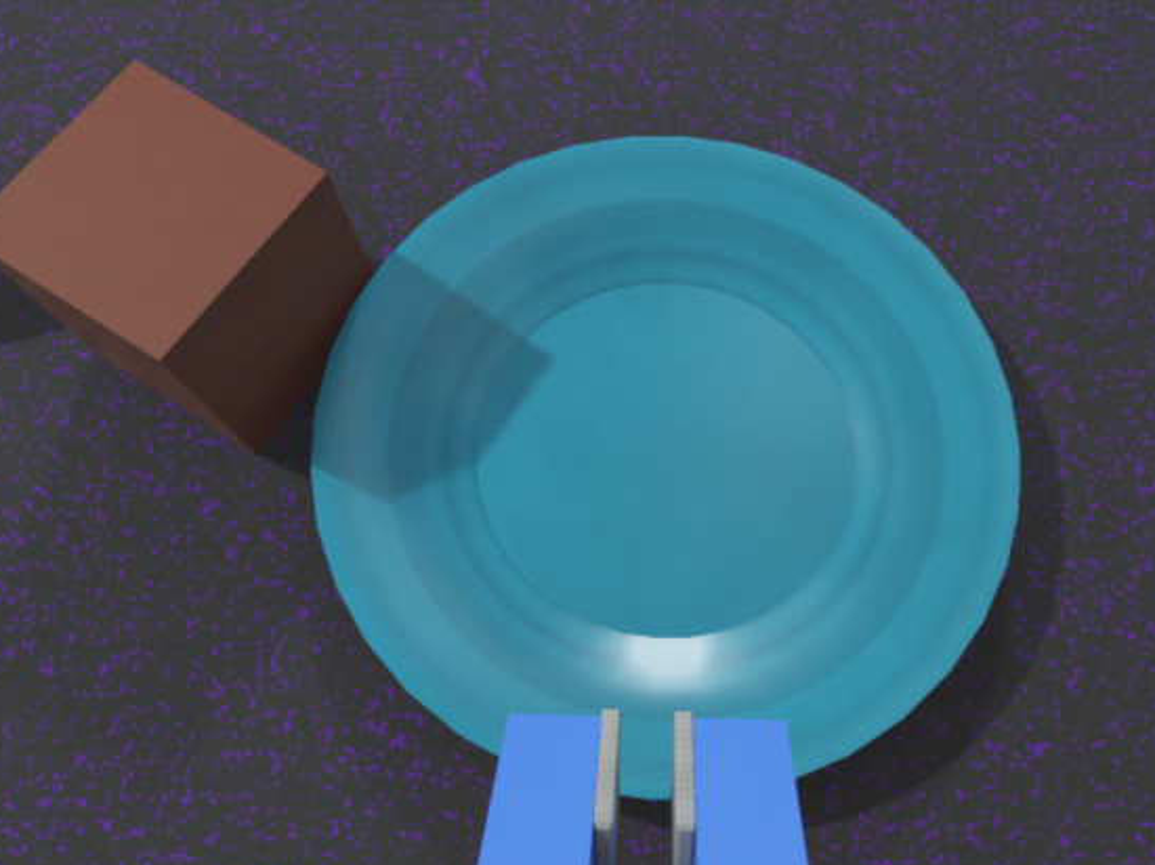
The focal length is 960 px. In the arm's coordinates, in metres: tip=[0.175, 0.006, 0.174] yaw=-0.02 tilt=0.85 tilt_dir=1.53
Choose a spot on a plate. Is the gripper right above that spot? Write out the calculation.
Plate: pixel (666, 454)
Where the gripper would land if it went straight down: (636, 775)
Offset right in the image ≈ 0.005 m
Offset up in the image ≈ 0.084 m
Image right, in the arm's axes = (cos(yaw), sin(yaw)) = (cos(-0.02), sin(-0.02)) = (1.000, -0.020)
Image up, in the arm's axes = (-sin(yaw), cos(yaw)) = (0.020, 1.000)
Move = offset right * image right + offset up * image up = 0.005 * (1.000, -0.020) + 0.084 * (0.020, 1.000) = (0.007, 0.084) m
New position = tip + move = (0.175, 0.006) + (0.007, 0.084) = (0.182, 0.090) m
Length of the move = sqrt(0.007^2 + 0.084^2) = 0.084 m
Lined up (within 0.02 m)? 0.084 >= 0.02, so no
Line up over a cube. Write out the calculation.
Cube: pixel (185, 252)
Where the gripper would land if it went straight down: (636, 775)
Offset right in the image ≈ -0.103 m
Offset up in the image ≈ 0.107 m
Image right, in the arm's axes = (cos(yaw), sin(yaw)) = (cos(-0.02), sin(-0.02)) = (1.000, -0.020)
Image up, in the arm's axes = (-sin(yaw), cos(yaw)) = (0.020, 1.000)
Move = offset right * image right + offset up * image up = -0.103 * (1.000, -0.020) + 0.107 * (0.020, 1.000) = (-0.101, 0.109) m
New position = tip + move = (0.175, 0.006) + (-0.101, 0.109) = (0.074, 0.115) m
Length of the move = sqrt((-0.101)^2 + 0.109^2) = 0.149 m
Lined up before moving (within 0.02 m)? 0.149 >= 0.02, so no
